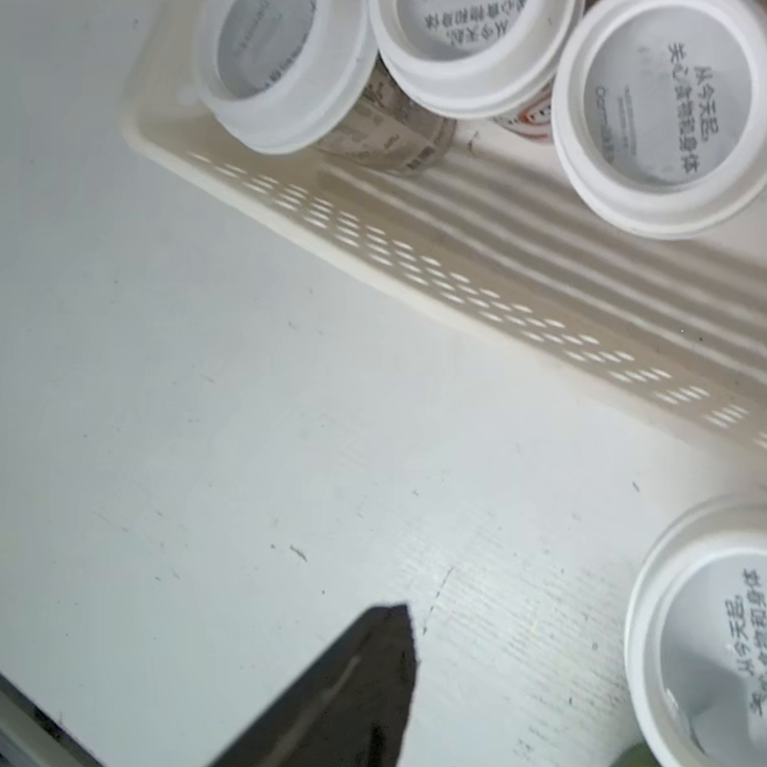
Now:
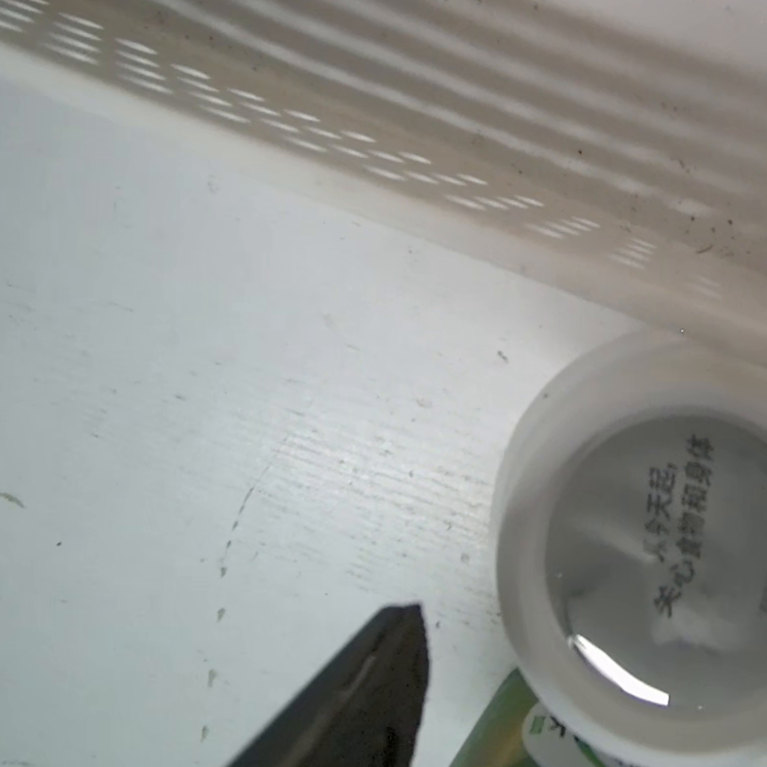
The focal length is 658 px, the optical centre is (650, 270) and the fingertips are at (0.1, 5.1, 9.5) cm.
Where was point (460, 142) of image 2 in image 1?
[620, 328]
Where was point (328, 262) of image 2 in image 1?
[521, 405]
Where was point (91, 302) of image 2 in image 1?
[370, 420]
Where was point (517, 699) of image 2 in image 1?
[629, 763]
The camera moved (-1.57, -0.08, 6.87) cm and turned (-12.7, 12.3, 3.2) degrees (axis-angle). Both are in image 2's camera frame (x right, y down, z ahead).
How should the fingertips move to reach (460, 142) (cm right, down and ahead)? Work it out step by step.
Same point in image 1: (620, 328)
Lens distortion: small, but non-square pixels can throw off triangulation
Estimated depth ≈ 18.3 cm
Right of the camera ≈ -5.3 cm
Down from the camera ≈ -3.3 cm
From the fingertips = (right, down, depth) - fingertips = (-5.3, -3.3, 18.3) - (0.1, 5.1, 9.5) = (-5.4, -8.4, 8.8) cm
If I closed now, would that point be between the fingertips? no
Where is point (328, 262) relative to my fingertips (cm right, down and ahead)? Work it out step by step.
Same point in image 1: (521, 405)
Lens distortion: small
With the camera's turn undone = (521, 405) rotated by (12.7, -12.3, -3.2) degrees = (374, 272)
Parallax in x = 374 - 328 = 46 px
Pixels from centre = 374 - 650 = -276 px
Depth = (focal length × move right - pixels from centre × move ahead) / parallax = (658 × (-1.57) - (-276) × 6.87) / 46 = (-1033.06 - (-1896.12)) / 46 = 863.06 / 46 = 18.8 cm
Right of the camera = (x - centre x) × depth / focal length = (328 - 650) × 18.8 / 658 = -9.2 cm
Down from the camera = (y - centre y) × depth / focal length = (262 - 270) × 18.8 / 658 = -0.2 cm
From the fingertips = (right, down, depth) - fingertips = (-9.2, -0.2, 18.8) - (0.1, 5.1, 9.5) = (-9.3, -5.3, 9.3) cm
If I closed now, would that point be between the fingertips? no
